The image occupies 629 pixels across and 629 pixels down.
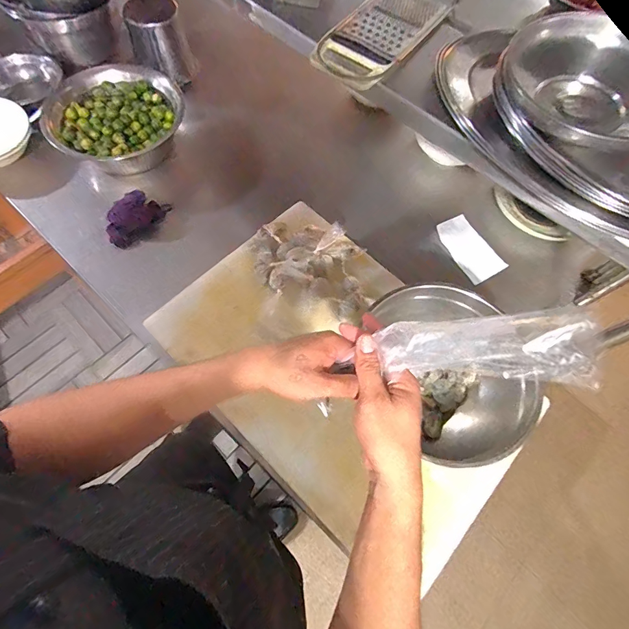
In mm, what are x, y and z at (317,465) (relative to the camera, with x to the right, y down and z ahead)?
(4, 225, 576)

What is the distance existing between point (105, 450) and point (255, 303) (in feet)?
1.235

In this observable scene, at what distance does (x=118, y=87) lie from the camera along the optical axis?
0.826m

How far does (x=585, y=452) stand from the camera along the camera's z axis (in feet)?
5.070

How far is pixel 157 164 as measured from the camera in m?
0.844

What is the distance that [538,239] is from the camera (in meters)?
0.822

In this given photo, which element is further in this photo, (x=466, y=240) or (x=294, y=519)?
(x=294, y=519)

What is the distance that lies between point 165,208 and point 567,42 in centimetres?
71.6

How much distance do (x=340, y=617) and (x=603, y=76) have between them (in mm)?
647

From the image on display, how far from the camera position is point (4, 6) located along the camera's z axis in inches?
32.05

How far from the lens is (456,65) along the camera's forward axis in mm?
516

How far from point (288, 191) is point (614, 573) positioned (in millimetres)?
1527

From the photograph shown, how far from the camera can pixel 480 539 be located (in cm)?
137.2

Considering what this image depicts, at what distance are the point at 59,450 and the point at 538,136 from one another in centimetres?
63.8

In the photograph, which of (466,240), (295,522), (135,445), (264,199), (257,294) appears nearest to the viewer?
(135,445)

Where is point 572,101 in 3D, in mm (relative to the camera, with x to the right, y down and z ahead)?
(325, -269, 476)

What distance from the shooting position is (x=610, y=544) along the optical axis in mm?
1256

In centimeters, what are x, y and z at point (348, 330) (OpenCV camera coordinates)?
(3.5, 1.6, 40.1)

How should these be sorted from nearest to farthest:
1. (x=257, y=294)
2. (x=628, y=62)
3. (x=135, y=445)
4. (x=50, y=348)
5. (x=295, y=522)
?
(x=135, y=445) < (x=628, y=62) < (x=257, y=294) < (x=295, y=522) < (x=50, y=348)

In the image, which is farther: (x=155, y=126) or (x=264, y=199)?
(x=264, y=199)

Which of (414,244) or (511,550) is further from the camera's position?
(511,550)

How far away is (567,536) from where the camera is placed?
1.285 m
